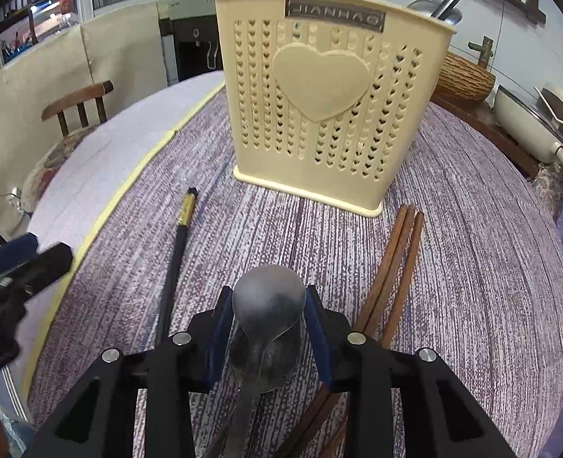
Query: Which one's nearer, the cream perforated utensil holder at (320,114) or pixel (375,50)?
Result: Pixel (375,50).
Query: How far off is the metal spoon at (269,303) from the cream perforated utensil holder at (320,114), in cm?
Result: 11.5 cm.
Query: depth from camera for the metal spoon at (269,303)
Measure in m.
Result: 0.106 m.
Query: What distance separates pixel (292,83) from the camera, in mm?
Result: 128 mm.
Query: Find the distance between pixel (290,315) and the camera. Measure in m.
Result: 0.107 m.
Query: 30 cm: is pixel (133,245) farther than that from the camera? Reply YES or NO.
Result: NO.
